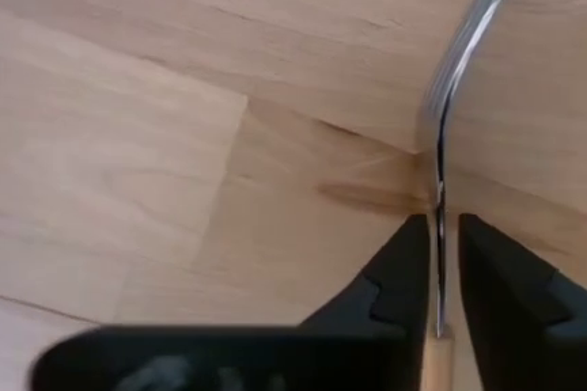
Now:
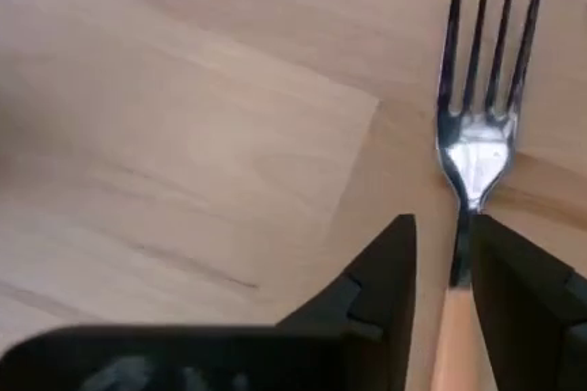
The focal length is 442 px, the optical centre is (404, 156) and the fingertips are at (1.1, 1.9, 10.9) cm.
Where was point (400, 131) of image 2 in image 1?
[272, 135]
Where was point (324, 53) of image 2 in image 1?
[175, 45]
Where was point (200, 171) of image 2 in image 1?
[24, 191]
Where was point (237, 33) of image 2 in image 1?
[64, 22]
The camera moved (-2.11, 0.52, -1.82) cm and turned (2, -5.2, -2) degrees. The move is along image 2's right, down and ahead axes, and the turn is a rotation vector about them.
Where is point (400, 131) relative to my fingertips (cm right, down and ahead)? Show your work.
Same point in image 1: (272, 135)
Lens distortion: small
Corrected for the turn = (272, 135) rotated by (-2, 5.2, 2) degrees = (315, 147)
Shift in x = 315 − 400 = -85 px
Pixels from centre = 315 − 404 = -89 px
Depth = (focal length × move right − pixels from centre × move ahead) / shift = (442 × (-2.11) − (-89) × (-1.82)) / (-85) = (-932.62 − 161.98) / (-85) = -1094.6 / (-85) = 12.9 cm
Right of the camera = (x − centre x) × depth / focal length = (400 − 404) × 12.9 / 442 = -0.1 cm
Down from the camera = (y − centre y) × depth / focal length = (131 − 156) × 12.9 / 442 = -0.7 cm
Offset = (right, down, depth) − fingertips = (-0.1, -0.7, 12.9) − (1.1, 1.9, 10.9) = (-1.2, -2.6, 2.0) cm
Between the fingers? no
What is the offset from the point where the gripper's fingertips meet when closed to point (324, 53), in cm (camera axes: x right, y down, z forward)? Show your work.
Same point in image 1: (175, 45)
Lens distortion: small
Corrected for the turn = (175, 45) rotated by (-2, 5.2, 2) degrees = (229, 59)
Shift in x = 229 − 324 = -95 px
Pixels from centre = 229 − 404 = -175 px
Depth = (focal length × move right − pixels from centre × move ahead) / shift = (442 × (-2.11) − (-175) × (-1.82)) / (-95) = (-932.62 − 318.5) / (-95) = -1251.12 / (-95) = 13.2 cm
Right of the camera = (x − centre x) × depth / focal length = (324 − 404) × 13.2 / 442 = -2.4 cm
Down from the camera = (y − centre y) × depth / focal length = (53 − 156) × 13.2 / 442 = -3.1 cm
Offset = (right, down, depth) − fingertips = (-2.4, -3.1, 13.2) − (1.1, 1.9, 10.9) = (-3.5, -5.0, 2.3) cm
Between the fingers? no
